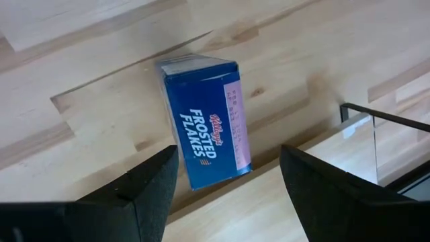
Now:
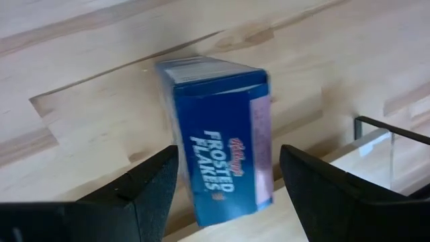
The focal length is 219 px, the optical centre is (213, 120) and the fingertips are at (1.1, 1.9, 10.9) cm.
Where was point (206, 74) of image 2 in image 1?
[192, 67]
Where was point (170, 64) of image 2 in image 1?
[167, 62]
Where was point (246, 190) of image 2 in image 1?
[227, 157]
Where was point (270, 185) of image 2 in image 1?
[247, 153]
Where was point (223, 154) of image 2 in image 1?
[205, 127]
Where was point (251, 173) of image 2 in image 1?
[230, 143]
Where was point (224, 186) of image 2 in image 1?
[208, 153]
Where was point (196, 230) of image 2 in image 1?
[196, 208]
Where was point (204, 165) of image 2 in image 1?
[192, 137]
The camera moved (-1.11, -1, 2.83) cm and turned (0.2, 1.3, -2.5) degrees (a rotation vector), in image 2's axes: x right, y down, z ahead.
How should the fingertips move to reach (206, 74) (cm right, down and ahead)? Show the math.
Match in image 1: (192, 67)
Lens distortion: small
Corrected for the turn = (192, 67) rotated by (-0.2, -1.3, 2.5) degrees = (189, 67)
Disparity in x = 189 - 206 = -17 px
Pixels from centre = 189 - 213 = -24 px
Depth = (focal length * move right - pixels from centre * move ahead) / disparity = (219 * (-1.11) - (-24) * 2.83) / (-17) = (-243.09 - (-67.92)) / (-17) = -175.17 / (-17) = 10.3 cm
Right of the camera = (x - centre x) * depth / focal length = (206 - 213) * 10.3 / 219 = -0.3 cm
Down from the camera = (y - centre y) * depth / focal length = (74 - 120) * 10.3 / 219 = -2.2 cm
From the fingertips = (right, down, depth) - fingertips = (-0.3, -2.2, 10.3) - (1.1, 1.9, 10.9) = (-1.4, -4.1, -0.6) cm
Between the fingers? no
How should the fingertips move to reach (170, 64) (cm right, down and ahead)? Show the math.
Match in image 1: (167, 62)
Lens distortion: small
Corrected for the turn = (167, 62) rotated by (-0.2, -1.3, 2.5) degrees = (164, 60)
Disparity in x = 164 - 170 = -6 px, too small to triangulate
Estimated depth ~ 16.2 cm
Right of the camera = (x - centre x) * depth / focal length = (170 - 213) * 16.2 / 219 = -3.2 cm
Down from the camera = (y - centre y) * depth / focal length = (64 - 120) * 16.2 / 219 = -4.1 cm
From the fingertips = (right, down, depth) - fingertips = (-3.2, -4.1, 16.2) - (1.1, 1.9, 10.9) = (-4.3, -6.0, 5.3) cm
Between the fingers? no
